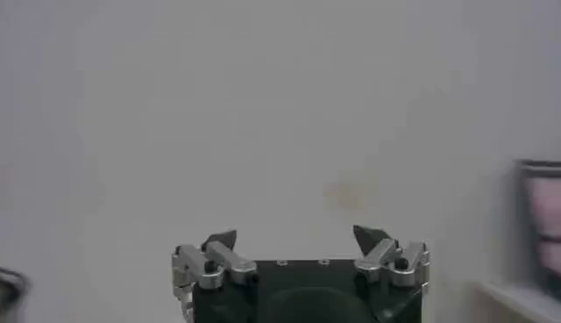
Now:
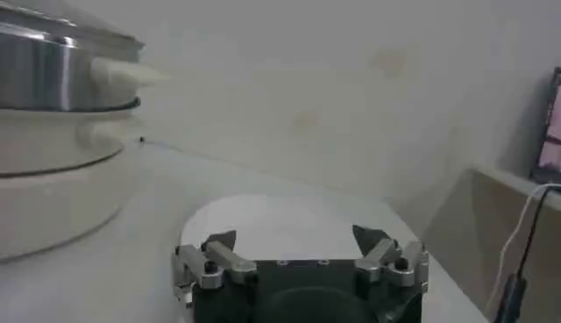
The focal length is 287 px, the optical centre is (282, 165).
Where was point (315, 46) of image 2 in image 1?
[267, 196]
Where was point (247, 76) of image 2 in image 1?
[201, 242]
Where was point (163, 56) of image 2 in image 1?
[109, 239]
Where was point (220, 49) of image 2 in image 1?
[168, 220]
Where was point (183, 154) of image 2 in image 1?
out of view
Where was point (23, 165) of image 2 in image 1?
out of view
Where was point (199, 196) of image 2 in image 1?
out of view
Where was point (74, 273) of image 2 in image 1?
out of view
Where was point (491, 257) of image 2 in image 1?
out of view
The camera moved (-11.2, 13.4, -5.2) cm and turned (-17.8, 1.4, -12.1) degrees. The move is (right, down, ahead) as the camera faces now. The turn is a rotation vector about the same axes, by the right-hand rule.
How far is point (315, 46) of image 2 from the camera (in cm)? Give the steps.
Match in image 1: (267, 196)
Lens distortion: small
With the camera's turn undone = (267, 196) rotated by (17.8, -1.4, 12.1) degrees = (263, 102)
Disparity in y = 102 - 46 = 56 px
Pixels from centre = 102 - 165 = -63 px
Depth = (focal length * move down - pixels from centre * move ahead) / disparity = (287 * 13.4 - (-63) * (-5.2)) / 56 = (3845.8 - 327.6) / 56 = 3518.2 / 56 = 62.8 cm
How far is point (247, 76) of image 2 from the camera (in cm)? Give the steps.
Match in image 1: (201, 242)
Lens distortion: small
With the camera's turn undone = (201, 242) rotated by (17.8, -1.4, 12.1) degrees = (191, 133)
Disparity in y = 133 - 76 = 57 px
Pixels from centre = 133 - 165 = -32 px
Depth = (focal length * move down - pixels from centre * move ahead) / disparity = (287 * 13.4 - (-32) * (-5.2)) / 57 = (3845.8 - 166.4) / 57 = 3679.4 / 57 = 64.6 cm
